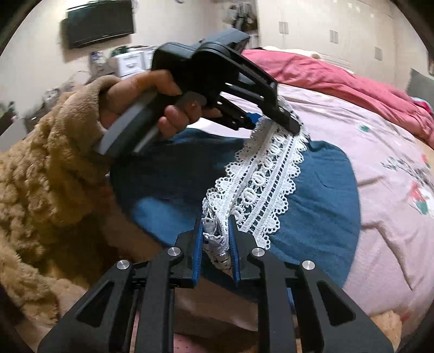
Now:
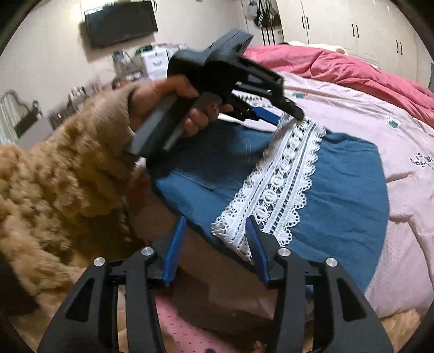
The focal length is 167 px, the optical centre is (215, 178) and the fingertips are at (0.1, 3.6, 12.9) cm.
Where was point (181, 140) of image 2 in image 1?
[155, 144]
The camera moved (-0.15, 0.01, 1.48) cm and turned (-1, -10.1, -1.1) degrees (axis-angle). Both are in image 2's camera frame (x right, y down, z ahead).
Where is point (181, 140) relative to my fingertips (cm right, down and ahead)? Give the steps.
Same point in image 1: (155, 144)
Lens distortion: small
Without the rotation = (155, 144) rotated by (1, 10.1, 1.1) degrees = (187, 142)
Shift in x = 187 - 181 = 6 px, too small to triangulate
Estimated depth ~ 24.2 cm
Right of the camera ~ -5.1 cm
Down from the camera ~ -5.7 cm
From the fingertips = (right, down, depth) - fingertips = (-5.1, -5.7, 24.2) - (0.1, 3.6, 12.9) = (-5.2, -9.3, 11.3) cm
Between the fingers? no
